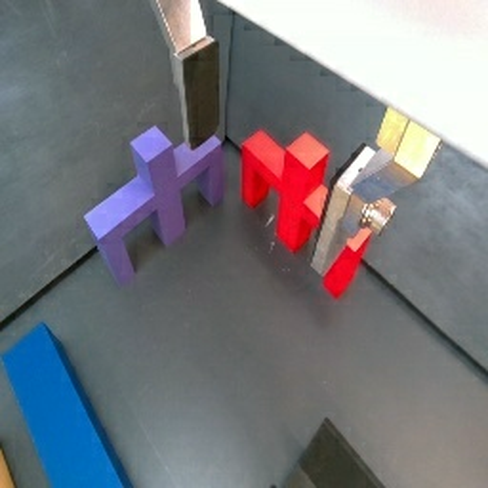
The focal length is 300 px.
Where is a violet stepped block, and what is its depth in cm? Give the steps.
Position in the image: (162, 170)
Opposite edges: (95, 242), (214, 138)
Size in the image = √((214 - 95)² + (242 - 138)²) = 158 px
Real size ≈ 15.5 cm
Depth = focal length · real size / size in the image = 300 · 15.5 / 158 = 29.4 cm
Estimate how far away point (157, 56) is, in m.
0.377
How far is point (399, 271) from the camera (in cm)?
32.2
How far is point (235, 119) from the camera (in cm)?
43.5
